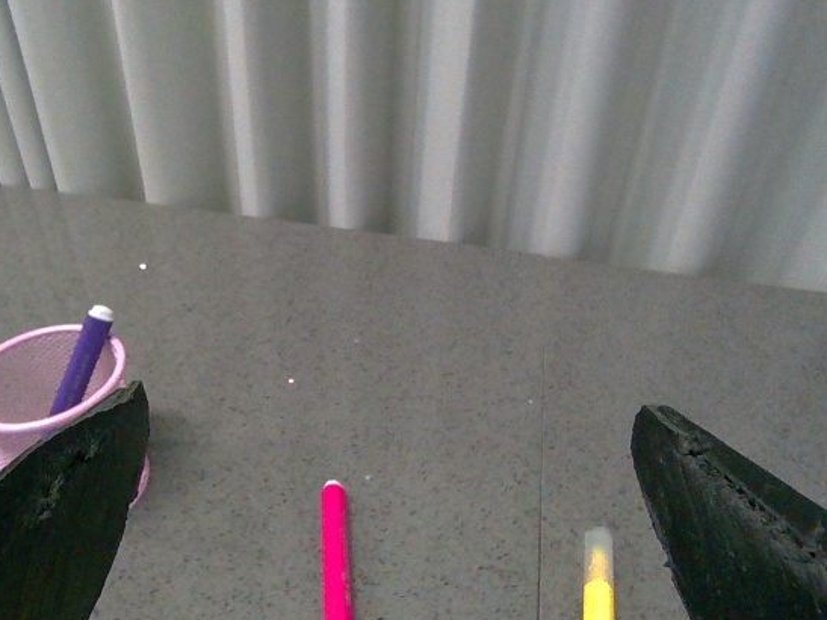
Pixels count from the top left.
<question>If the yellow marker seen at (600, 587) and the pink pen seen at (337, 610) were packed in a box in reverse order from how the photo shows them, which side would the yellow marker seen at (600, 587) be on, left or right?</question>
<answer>left</answer>
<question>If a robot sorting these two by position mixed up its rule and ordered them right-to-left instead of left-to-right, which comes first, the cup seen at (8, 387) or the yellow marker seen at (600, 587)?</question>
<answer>the yellow marker</answer>
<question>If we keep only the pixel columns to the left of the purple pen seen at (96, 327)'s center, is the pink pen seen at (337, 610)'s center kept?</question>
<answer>no</answer>
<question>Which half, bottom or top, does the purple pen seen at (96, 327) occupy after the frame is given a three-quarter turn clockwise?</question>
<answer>bottom</answer>
